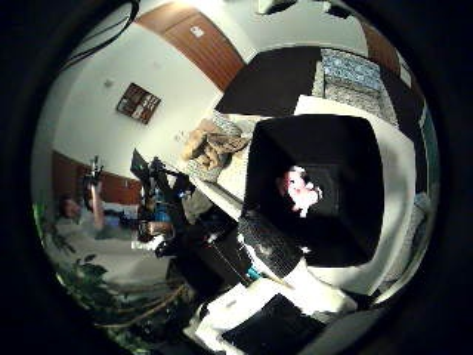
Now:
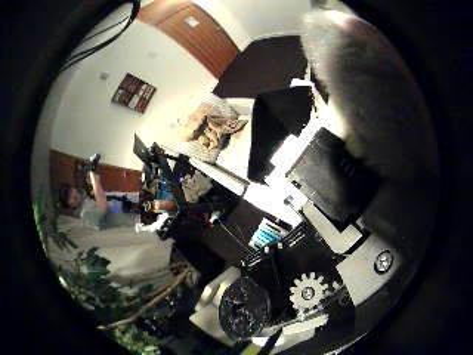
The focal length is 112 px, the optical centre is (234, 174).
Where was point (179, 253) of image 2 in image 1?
[176, 270]
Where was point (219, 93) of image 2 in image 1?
[221, 109]
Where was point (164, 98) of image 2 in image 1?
[168, 110]
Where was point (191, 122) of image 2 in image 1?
[192, 139]
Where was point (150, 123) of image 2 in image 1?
[153, 135]
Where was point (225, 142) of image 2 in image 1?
[226, 161]
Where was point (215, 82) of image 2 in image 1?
[219, 95]
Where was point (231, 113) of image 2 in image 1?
[233, 129]
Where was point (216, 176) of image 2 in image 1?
[215, 198]
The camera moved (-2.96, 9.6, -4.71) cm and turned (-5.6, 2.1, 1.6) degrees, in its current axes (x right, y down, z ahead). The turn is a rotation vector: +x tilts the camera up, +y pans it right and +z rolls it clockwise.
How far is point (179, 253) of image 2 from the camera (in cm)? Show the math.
In image 1: (176, 270)
Lens distortion: too large to triangulate
Depth ≈ 111.2 cm
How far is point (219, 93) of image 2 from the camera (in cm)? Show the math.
In image 1: (221, 109)
Lens distortion: too large to triangulate
Depth ≈ 205.0 cm
